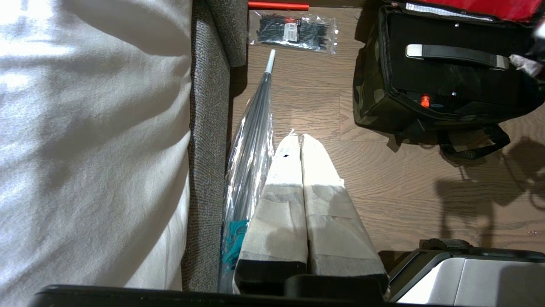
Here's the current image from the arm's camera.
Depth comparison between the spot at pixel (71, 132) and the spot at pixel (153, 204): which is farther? The spot at pixel (153, 204).
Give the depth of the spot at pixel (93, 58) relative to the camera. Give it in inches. 6.7 in.
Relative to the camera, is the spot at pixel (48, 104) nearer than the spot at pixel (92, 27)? Yes.
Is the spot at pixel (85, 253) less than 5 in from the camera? No.
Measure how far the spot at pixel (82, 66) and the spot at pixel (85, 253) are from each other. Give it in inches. 4.3 in.
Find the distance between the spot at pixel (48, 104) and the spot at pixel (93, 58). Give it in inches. 1.8 in.
